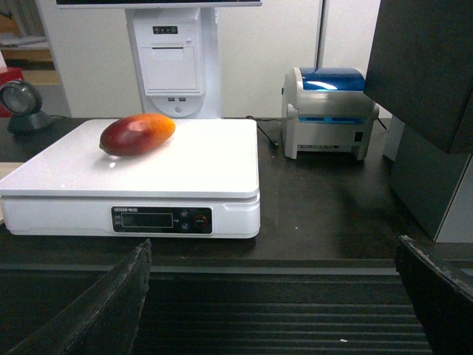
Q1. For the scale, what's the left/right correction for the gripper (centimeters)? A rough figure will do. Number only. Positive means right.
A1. -19

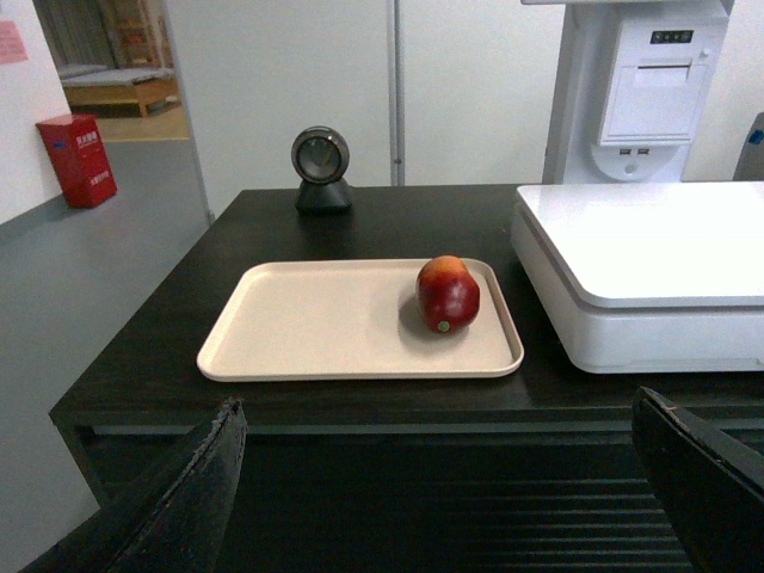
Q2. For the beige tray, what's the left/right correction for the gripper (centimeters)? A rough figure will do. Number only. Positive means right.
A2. -8

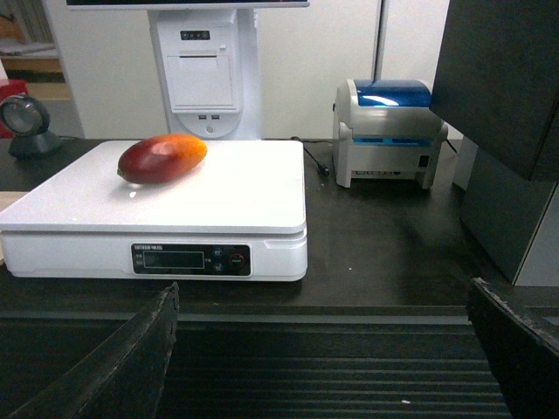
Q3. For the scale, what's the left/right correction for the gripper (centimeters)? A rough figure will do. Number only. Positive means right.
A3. -24

